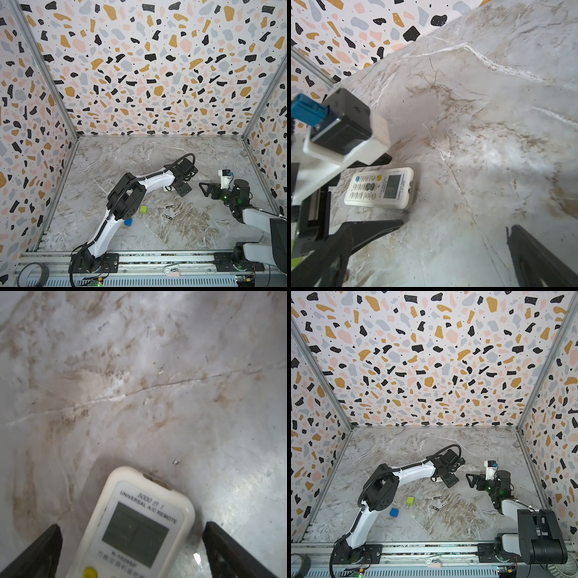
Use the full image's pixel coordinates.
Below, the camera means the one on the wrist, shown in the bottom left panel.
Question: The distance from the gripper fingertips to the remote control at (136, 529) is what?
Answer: approx. 1.0 cm

